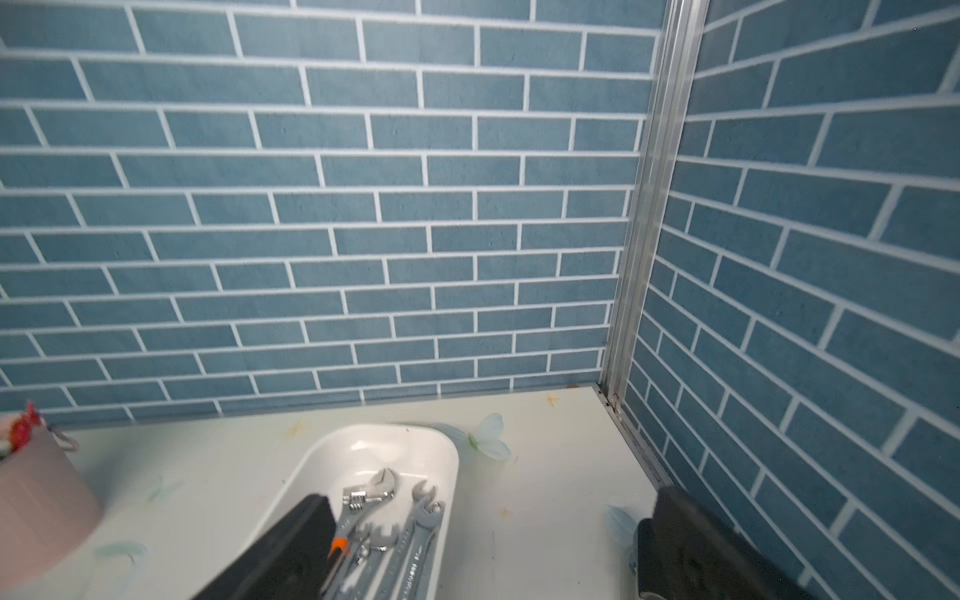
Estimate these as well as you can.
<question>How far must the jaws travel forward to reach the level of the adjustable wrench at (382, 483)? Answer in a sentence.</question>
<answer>Along the tool axis, the adjustable wrench at (382, 483) sits beyond the tool tip by 8.2 inches.</answer>
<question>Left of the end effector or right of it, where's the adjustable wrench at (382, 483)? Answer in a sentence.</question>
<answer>Aligning the TCP with the adjustable wrench at (382, 483) requires a shift to the left.</answer>
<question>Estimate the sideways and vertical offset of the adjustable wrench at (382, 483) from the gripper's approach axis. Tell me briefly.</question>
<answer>The gripper should go 4.8 inches left and 10.6 inches down.</answer>
